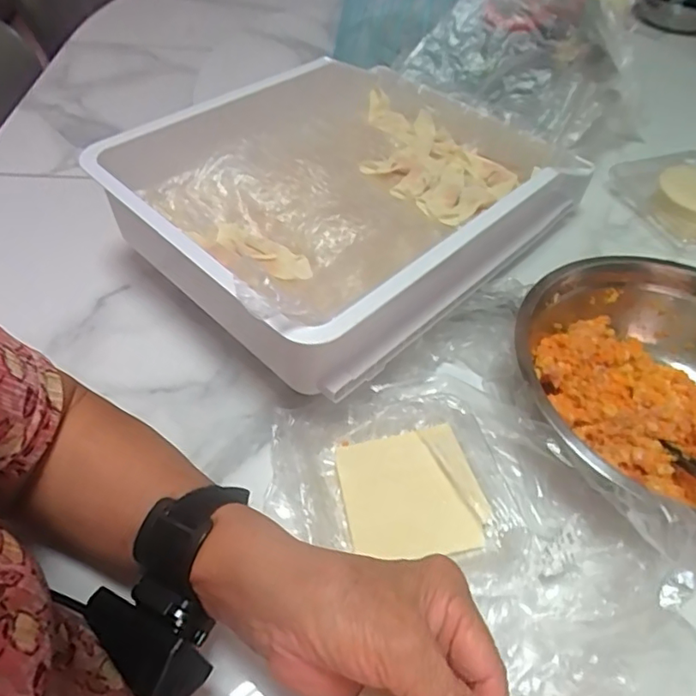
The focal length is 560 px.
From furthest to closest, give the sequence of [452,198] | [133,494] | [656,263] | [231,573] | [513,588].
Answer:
[452,198]
[656,263]
[513,588]
[133,494]
[231,573]

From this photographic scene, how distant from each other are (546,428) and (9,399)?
0.316m

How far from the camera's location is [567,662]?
0.289m

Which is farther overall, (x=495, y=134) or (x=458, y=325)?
(x=495, y=134)

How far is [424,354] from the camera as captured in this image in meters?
0.453

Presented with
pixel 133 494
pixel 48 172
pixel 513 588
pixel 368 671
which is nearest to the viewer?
pixel 368 671

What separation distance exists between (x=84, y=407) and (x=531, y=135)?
45.8cm

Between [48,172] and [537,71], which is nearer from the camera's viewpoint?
[537,71]

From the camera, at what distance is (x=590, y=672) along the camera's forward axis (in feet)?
0.926

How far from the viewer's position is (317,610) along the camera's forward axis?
0.226 m

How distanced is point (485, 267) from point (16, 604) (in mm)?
365

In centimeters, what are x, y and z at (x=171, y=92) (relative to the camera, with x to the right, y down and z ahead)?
(-24.0, -34.8, 75.9)

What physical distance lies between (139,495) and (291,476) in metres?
0.114

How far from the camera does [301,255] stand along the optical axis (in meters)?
0.459

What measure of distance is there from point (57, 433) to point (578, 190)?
18.47 inches

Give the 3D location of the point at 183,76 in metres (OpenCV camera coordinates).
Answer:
(-0.232, -0.381, 0.782)

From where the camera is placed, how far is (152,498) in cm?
28.9

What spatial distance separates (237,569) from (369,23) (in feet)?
2.454

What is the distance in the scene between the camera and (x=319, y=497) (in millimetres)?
375

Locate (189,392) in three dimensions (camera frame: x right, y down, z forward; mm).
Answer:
(-124, 35, 438)

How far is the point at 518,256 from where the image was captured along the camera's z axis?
486 mm

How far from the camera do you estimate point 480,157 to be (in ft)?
1.907

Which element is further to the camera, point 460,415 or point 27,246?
point 27,246
